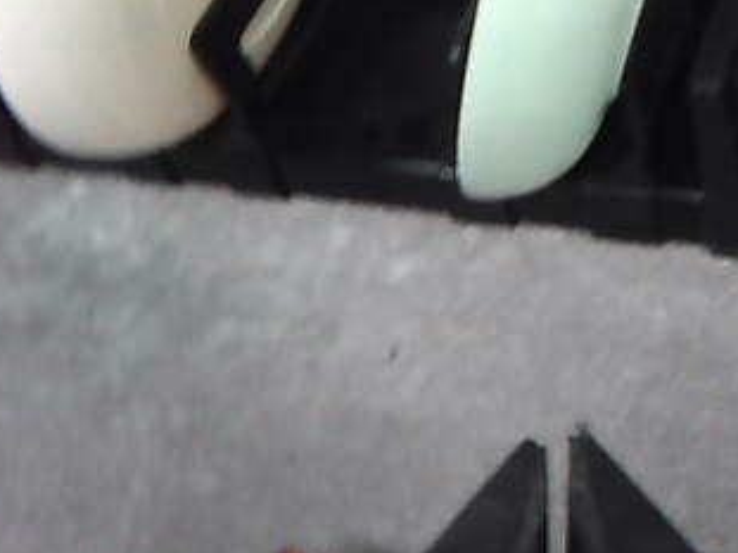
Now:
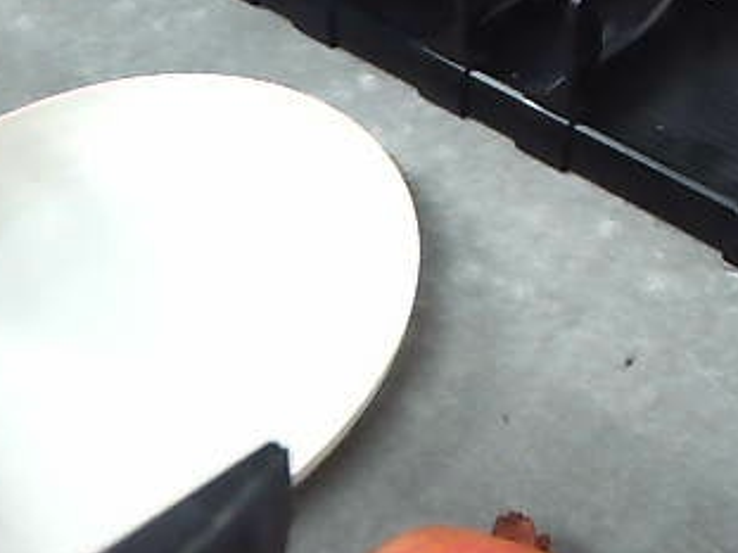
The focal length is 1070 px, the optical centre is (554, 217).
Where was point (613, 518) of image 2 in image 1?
[413, 510]
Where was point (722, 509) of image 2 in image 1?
hidden
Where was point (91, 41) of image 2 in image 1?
out of view
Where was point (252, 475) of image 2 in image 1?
on the gripper
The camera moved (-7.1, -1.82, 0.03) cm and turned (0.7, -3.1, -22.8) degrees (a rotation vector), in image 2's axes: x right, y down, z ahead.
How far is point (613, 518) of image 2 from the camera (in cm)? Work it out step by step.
Same point in image 1: (413, 510)
Lens distortion: small
Corrected for the turn = (413, 510) rotated by (-0.7, 3.1, 22.8) degrees = (365, 455)
Shift in x = 365 - 613 = -248 px
Pixels from centre = 365 - 554 = -189 px
Depth = (focal length * move right - pixels from centre * move ahead) / shift = (1070 * (-7.1) - (-189) * 0.03) / (-248) = (-7597 - (-5.67)) / (-248) = -7591.33 / (-248) = 30.6 cm
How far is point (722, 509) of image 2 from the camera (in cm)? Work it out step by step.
Same point in image 1: hidden, so can't triangulate
Estimated depth: about 30.7 cm
